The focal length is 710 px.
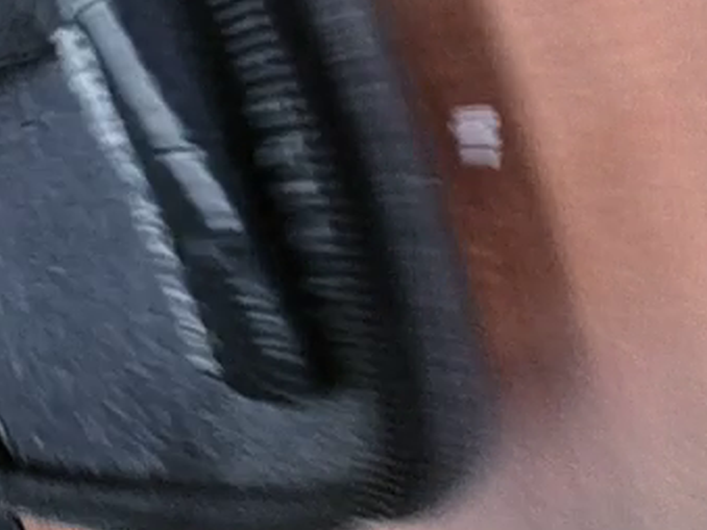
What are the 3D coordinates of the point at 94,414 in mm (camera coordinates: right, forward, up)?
(-45, 117, -27)

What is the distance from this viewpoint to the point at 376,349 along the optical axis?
0.108 meters

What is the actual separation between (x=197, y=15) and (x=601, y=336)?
8.0cm

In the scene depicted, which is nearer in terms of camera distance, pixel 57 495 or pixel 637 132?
pixel 637 132

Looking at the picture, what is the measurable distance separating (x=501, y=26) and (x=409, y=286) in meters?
0.042

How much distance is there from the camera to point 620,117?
0.331ft

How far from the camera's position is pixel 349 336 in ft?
0.350

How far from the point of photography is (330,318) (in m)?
0.105

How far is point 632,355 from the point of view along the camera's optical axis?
0.112 metres

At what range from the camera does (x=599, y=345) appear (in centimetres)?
11.2

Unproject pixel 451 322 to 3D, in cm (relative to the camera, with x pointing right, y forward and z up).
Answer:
(1.6, 11.4, -0.9)

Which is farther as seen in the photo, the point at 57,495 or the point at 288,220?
the point at 57,495

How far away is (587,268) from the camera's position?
10.9 centimetres

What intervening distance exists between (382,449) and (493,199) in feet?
0.143

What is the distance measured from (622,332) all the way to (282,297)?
2.20 inches

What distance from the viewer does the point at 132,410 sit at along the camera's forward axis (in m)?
0.116

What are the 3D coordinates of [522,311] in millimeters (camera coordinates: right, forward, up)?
(27, 112, -8)

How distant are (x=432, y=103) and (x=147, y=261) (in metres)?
0.049

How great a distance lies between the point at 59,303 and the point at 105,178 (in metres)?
0.024

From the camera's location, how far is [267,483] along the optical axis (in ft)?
0.387
